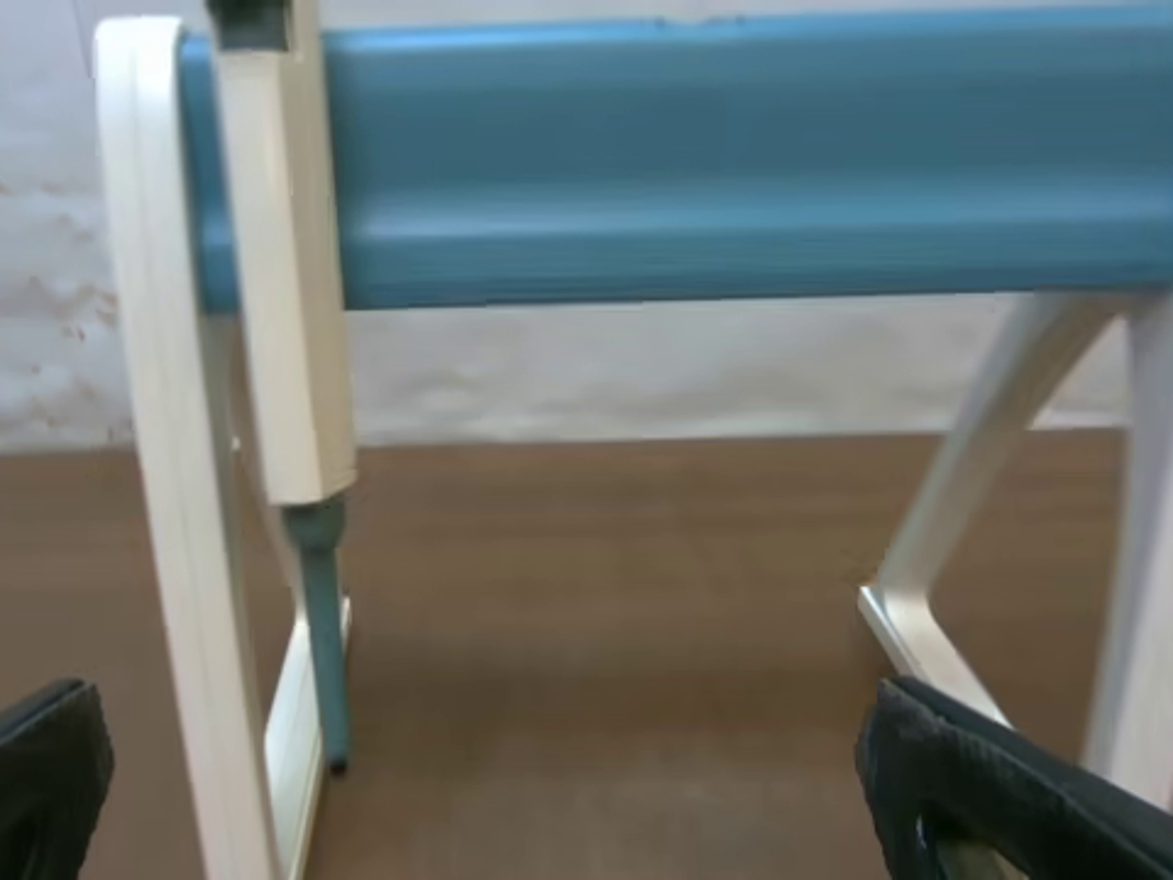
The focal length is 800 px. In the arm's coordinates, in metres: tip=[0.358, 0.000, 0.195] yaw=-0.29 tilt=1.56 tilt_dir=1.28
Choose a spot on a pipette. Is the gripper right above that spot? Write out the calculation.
Pipette: at (292, 319)
Spot straight below the gripper: below the image
Offset right in the image ≈ -0.048 m
Offset up in the image ≈ 0.109 m
Image right, in the arm's axes = (cos(yaw), sin(yaw)) = (cos(-0.29), sin(-0.29)) = (0.958, -0.286)
Image up, in the arm's axes = (-sin(yaw), cos(yaw)) = (0.286, 0.958)
Move = offset right × image right + offset up × image up = -0.048 × (0.958, -0.286) + 0.109 × (0.286, 0.958) = (-0.015, 0.118) m
Goal = tip + move = (0.358, 0.000) + (-0.015, 0.118) = (0.343, 0.118) m
Distance to move = √((-0.015)² + 0.118²) = 0.119 m
Lined up (within 0.02 m)? 0.119 ≥ 0.02, so no
